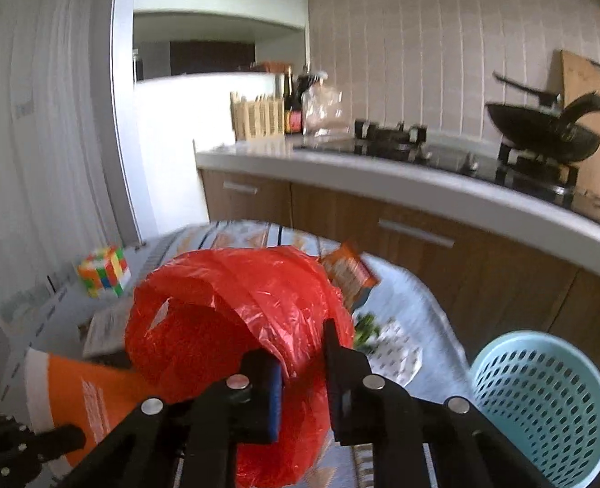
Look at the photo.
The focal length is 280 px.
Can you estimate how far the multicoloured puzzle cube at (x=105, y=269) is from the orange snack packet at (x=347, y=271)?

It's about 12.2 in.

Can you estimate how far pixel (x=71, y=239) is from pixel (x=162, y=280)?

It's about 42.2 in.

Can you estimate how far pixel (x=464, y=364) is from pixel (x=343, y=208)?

It's about 14.9 in.

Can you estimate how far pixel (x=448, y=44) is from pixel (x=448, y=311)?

It's about 34.2 in.

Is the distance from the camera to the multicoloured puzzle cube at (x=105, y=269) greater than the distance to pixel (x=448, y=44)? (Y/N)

N

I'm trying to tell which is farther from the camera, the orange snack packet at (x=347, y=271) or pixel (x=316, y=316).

The orange snack packet at (x=347, y=271) is more distant.

